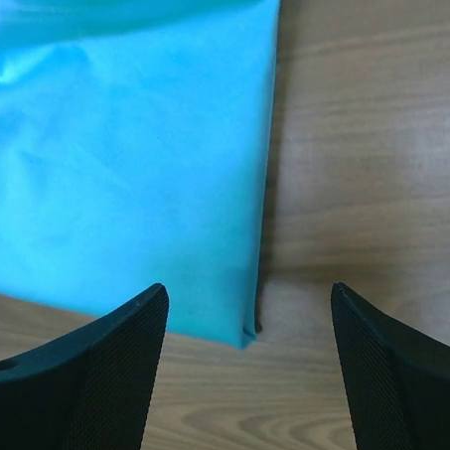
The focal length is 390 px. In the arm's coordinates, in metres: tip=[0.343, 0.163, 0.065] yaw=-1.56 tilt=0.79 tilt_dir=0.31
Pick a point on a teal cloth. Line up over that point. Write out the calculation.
Teal cloth: at (106, 123)
Spot straight below the gripper: (280, 266)
Error right in the image ≈ -0.083 m
Error up in the image ≈ 0.072 m
Image right, in the arm's axes = (cos(yaw), sin(yaw)) = (cos(-1.56), sin(-1.56)) = (0.011, -1.000)
Image up, in the arm's axes = (-sin(yaw), cos(yaw)) = (1.000, 0.011)
Move = error right * image right + error up * image up = -0.083 * (0.011, -1.000) + 0.072 * (1.000, 0.011) = (0.071, 0.084) m
New position = tip + move = (0.343, 0.163) + (0.071, 0.084) = (0.414, 0.247) m
Length of the move = sqrt(0.071^2 + 0.084^2) = 0.110 m
Lined up already (within 0.02 m)? 0.110 >= 0.02, so no
